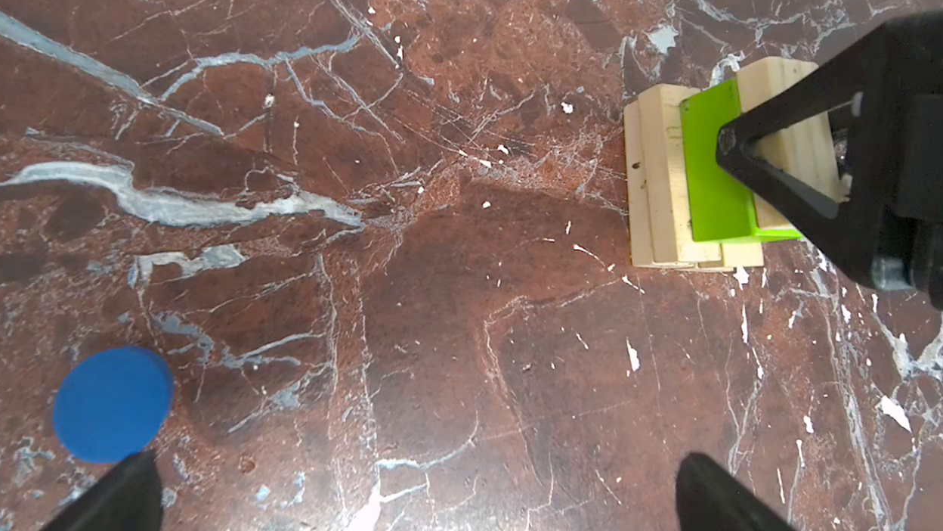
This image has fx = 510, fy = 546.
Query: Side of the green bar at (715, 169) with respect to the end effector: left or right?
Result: right
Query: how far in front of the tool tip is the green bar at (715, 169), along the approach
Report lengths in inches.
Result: about 5.2 inches
